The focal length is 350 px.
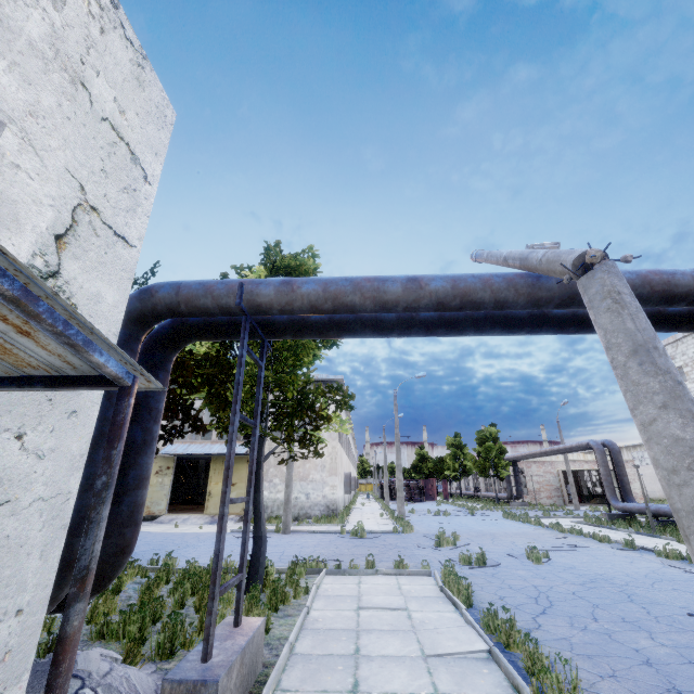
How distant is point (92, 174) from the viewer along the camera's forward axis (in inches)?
152

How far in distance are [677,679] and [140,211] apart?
946 cm

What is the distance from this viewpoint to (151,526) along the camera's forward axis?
21.1 m

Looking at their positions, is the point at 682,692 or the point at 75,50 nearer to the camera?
the point at 75,50

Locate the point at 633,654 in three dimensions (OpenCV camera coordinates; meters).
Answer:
(4.33, 4.64, 5.24)

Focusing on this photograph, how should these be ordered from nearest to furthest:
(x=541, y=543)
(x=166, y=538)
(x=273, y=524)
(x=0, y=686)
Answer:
(x=0, y=686) → (x=541, y=543) → (x=166, y=538) → (x=273, y=524)

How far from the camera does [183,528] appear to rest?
20.0m

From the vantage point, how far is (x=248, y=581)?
26.8 feet

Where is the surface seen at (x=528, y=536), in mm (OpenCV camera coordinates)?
(8956, 9330, 17109)

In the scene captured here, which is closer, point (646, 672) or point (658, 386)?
point (658, 386)

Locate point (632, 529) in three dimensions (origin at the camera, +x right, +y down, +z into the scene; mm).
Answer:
(16096, 10293, 19547)

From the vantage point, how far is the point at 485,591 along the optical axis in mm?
8312

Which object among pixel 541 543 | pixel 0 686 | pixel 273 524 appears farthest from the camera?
pixel 273 524

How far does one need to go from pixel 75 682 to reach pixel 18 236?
15.1 feet

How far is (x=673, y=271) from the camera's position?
496cm

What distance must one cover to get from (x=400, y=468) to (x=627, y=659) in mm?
19213

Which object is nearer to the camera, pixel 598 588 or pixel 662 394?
pixel 662 394

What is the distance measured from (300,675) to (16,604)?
358 cm

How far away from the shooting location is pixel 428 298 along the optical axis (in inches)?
199

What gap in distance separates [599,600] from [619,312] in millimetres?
8000

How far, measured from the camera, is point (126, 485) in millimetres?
5156

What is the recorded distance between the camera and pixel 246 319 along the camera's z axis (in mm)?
5223

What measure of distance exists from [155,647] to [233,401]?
12.8 feet
